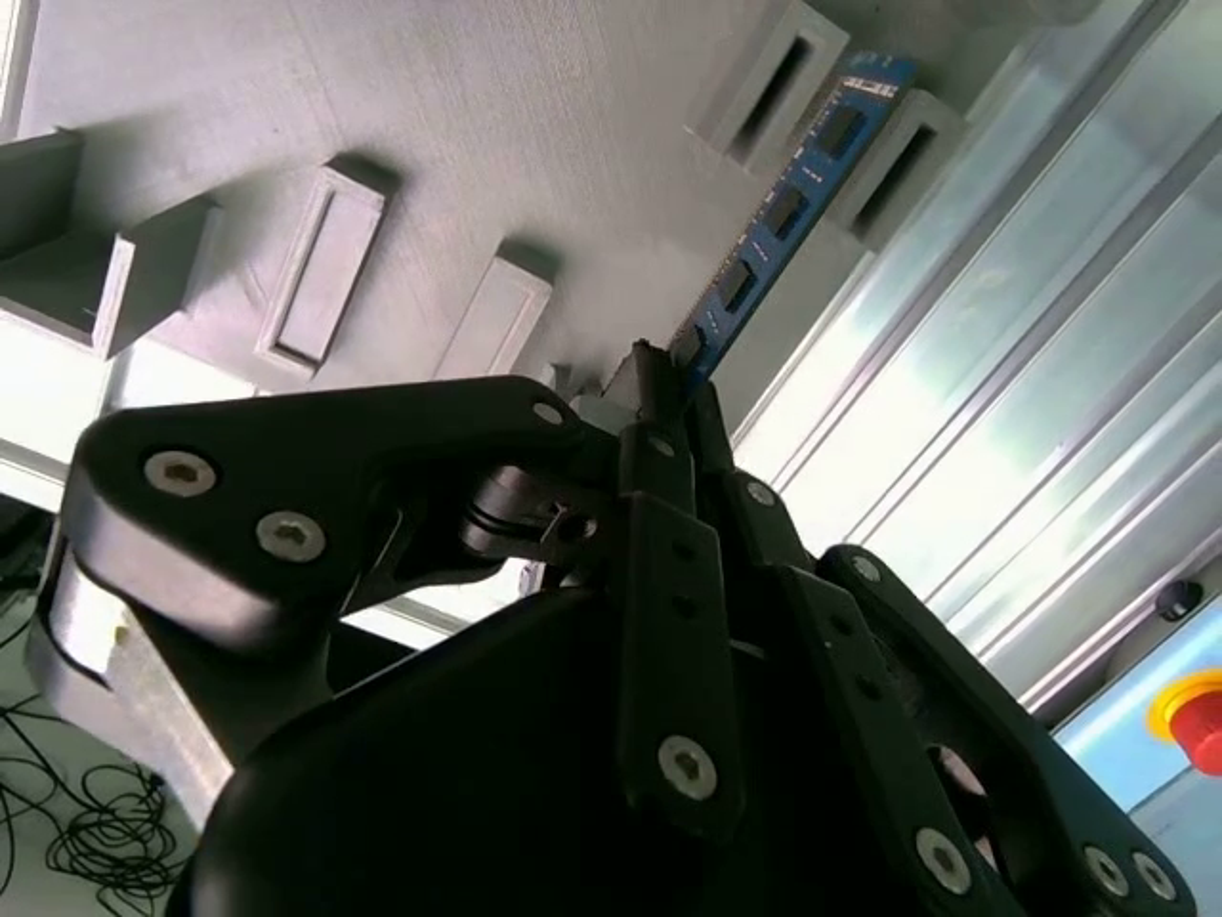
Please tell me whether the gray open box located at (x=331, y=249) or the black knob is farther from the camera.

Of the two, the gray open box located at (x=331, y=249) and the black knob, the farther is the black knob.

